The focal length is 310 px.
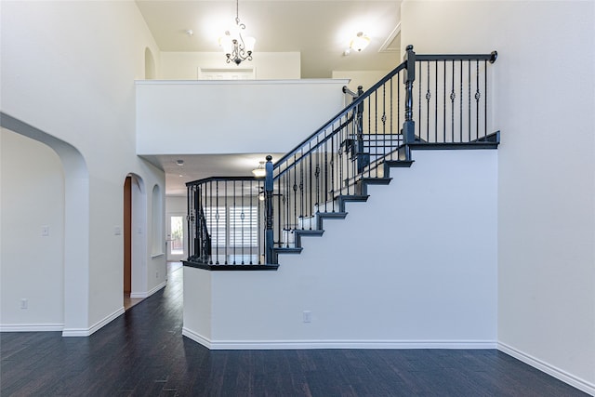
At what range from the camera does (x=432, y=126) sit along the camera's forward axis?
4879 mm

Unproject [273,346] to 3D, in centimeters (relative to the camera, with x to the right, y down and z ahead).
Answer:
(-26, 162, 337)

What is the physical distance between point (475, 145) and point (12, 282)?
6.04 meters

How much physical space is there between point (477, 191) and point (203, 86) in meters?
4.47

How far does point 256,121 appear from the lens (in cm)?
526

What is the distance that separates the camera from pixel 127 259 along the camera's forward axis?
6.68 m

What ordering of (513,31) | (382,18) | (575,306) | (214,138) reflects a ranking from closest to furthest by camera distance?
(575,306) → (513,31) → (214,138) → (382,18)

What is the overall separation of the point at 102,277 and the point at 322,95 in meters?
4.40

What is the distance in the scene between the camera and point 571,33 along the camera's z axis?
2.57 meters

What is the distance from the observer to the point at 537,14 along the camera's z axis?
2875mm

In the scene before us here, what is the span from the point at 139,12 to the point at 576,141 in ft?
22.4

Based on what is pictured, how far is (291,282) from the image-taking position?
3.39 m

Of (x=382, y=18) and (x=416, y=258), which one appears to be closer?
(x=416, y=258)

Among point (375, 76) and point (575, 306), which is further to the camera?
point (375, 76)

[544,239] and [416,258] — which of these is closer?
[544,239]

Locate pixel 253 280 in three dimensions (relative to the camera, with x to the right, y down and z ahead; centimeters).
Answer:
(-49, 90, 338)

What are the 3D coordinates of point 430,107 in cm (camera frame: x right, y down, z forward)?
(214, -146, 492)

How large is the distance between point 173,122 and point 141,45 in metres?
1.93

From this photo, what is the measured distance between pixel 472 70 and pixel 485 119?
843 millimetres

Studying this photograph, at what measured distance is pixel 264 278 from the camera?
338 cm

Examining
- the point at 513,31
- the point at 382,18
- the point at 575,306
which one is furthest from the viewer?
the point at 382,18

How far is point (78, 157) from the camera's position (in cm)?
381

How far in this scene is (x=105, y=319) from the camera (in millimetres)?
4301
